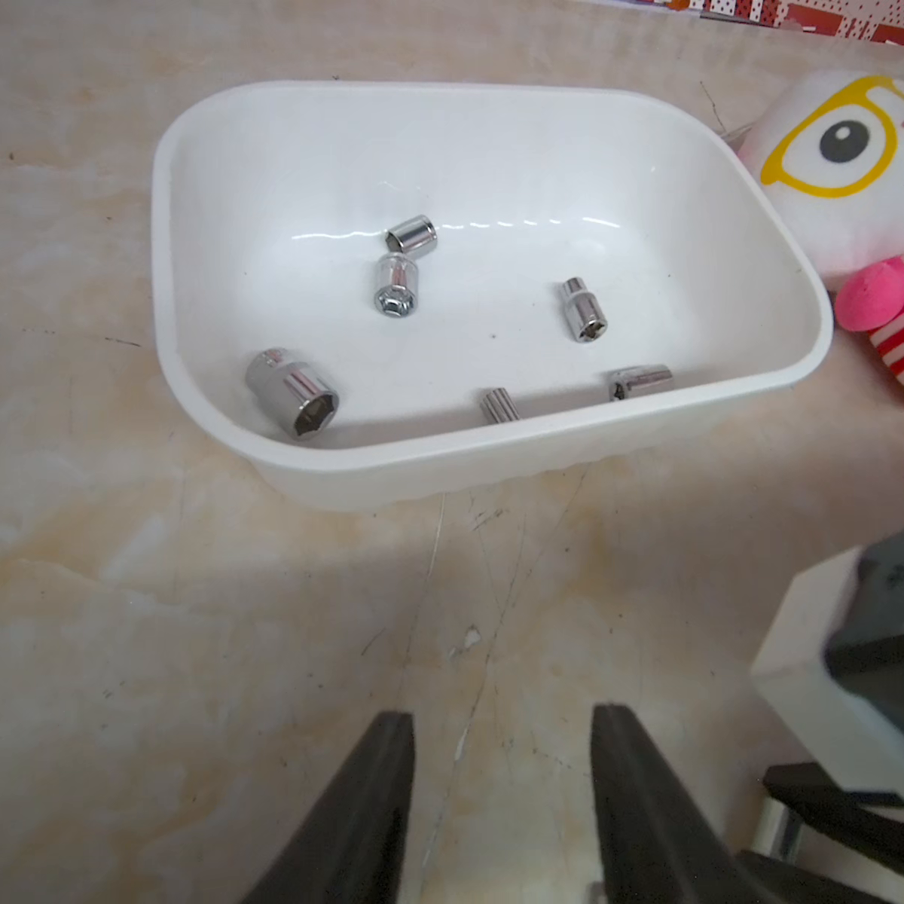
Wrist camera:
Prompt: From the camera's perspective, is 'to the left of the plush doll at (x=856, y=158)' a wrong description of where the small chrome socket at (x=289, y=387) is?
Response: No.

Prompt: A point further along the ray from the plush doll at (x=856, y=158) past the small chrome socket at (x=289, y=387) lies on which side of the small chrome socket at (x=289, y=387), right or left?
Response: Left.

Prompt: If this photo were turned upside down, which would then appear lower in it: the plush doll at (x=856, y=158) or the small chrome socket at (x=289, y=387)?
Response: The plush doll.

